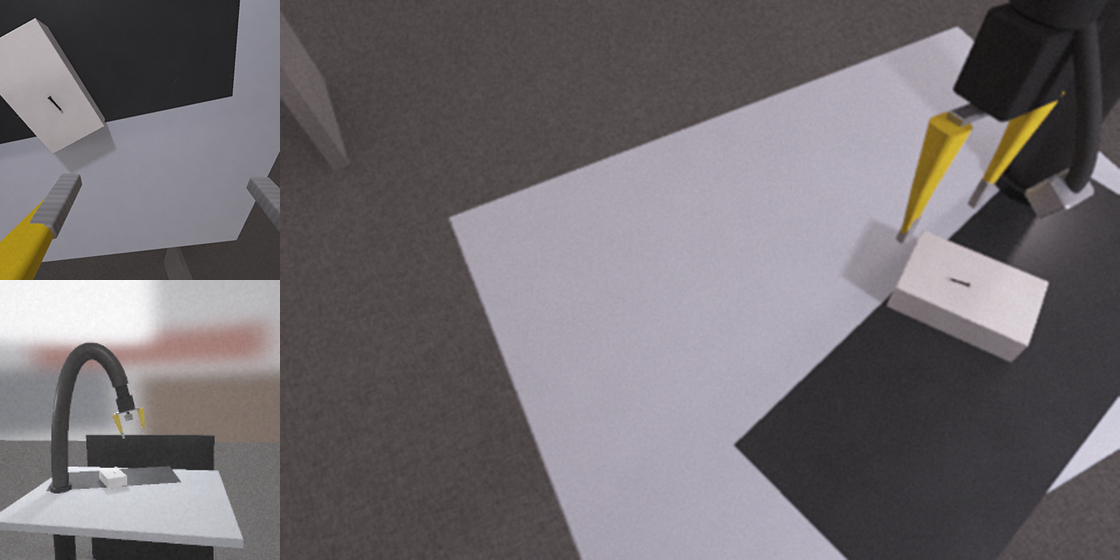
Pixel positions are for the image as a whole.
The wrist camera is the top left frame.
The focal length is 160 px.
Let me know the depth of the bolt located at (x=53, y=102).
Roughly 20.8 centimetres.
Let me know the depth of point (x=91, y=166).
Roughly 30.5 centimetres.
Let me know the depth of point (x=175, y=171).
Roughly 34.5 centimetres.
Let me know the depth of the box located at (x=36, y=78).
Roughly 19.8 centimetres.
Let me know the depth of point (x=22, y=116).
Roughly 21.2 centimetres.
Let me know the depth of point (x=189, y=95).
Roughly 28.5 centimetres.
